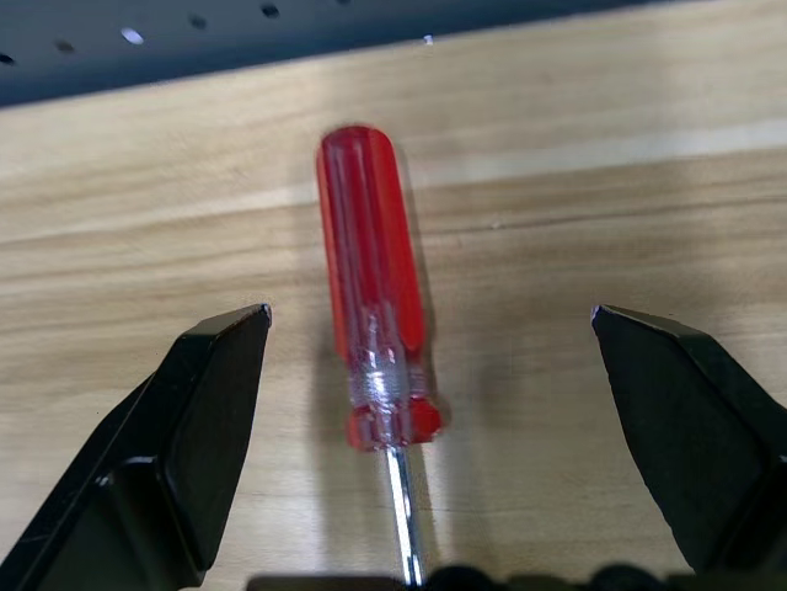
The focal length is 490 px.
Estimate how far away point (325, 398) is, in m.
0.131
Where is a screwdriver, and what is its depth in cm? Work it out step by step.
Position in the image: (375, 301)
Edges: (345, 361), (422, 351)
Apparent size = √((422 − 345)² + (361 − 351)²) = 78 px
True size ≈ 1.9 cm
Depth = focal length × true size / apparent size = 490 × 1.9 / 78 = 11.9 cm
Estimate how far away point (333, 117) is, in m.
0.161
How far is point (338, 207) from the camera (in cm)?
12.9
